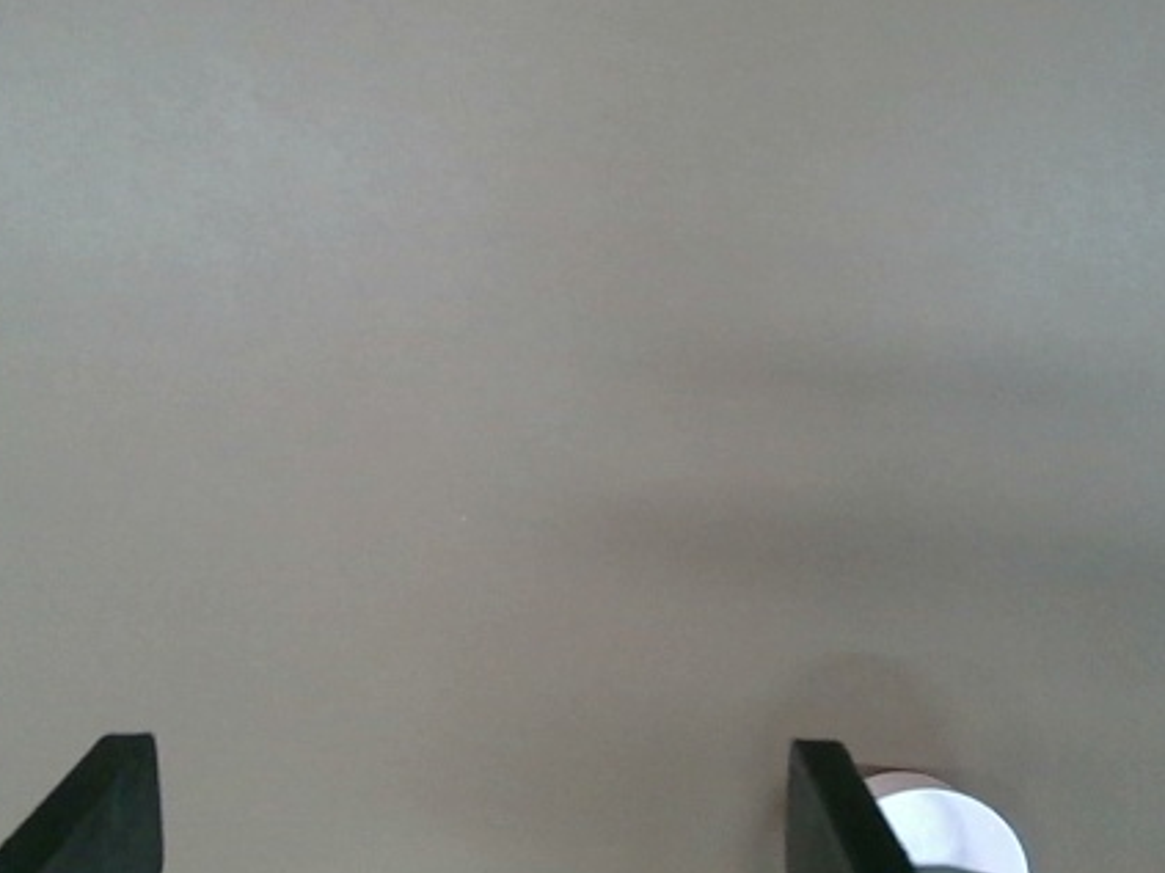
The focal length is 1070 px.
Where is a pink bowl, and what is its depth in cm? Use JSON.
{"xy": [951, 835], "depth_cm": 57.7}
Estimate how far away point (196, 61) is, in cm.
56.8
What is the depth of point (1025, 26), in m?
0.568
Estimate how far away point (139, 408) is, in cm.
59.0
